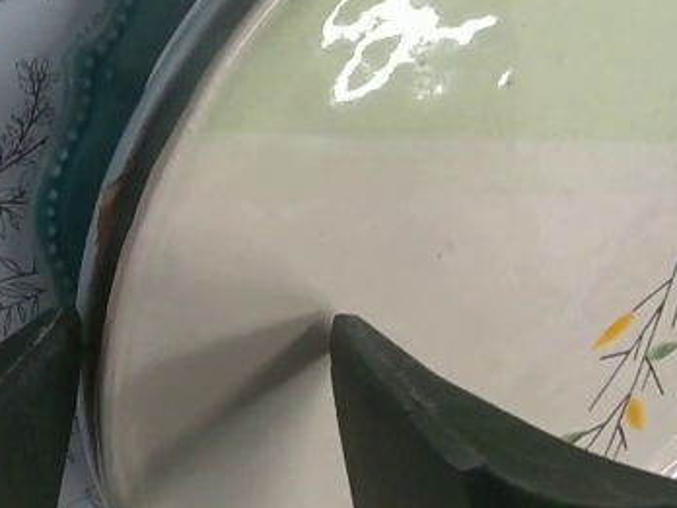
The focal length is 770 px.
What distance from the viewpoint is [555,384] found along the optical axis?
200 millimetres

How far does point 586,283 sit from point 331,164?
3.19 inches

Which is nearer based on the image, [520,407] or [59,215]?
[59,215]

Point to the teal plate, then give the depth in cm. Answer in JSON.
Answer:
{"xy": [100, 113], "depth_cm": 17.1}

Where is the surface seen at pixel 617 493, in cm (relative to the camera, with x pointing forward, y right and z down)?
(6.8, 2.3, 2.0)

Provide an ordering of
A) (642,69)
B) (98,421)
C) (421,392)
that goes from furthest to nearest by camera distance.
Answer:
(642,69) → (98,421) → (421,392)

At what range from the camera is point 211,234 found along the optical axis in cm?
13.5

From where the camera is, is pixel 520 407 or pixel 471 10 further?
pixel 520 407

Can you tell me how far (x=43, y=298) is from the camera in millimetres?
196

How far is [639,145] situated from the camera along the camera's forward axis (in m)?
0.186

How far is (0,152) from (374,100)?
0.319ft

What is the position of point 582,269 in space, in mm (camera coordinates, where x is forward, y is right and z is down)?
(191, 57, 4)

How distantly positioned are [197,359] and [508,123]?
0.080 metres

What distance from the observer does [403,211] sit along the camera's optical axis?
0.157 meters

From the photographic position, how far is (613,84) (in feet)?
0.573

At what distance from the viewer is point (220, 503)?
0.156m

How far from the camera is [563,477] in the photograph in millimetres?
75
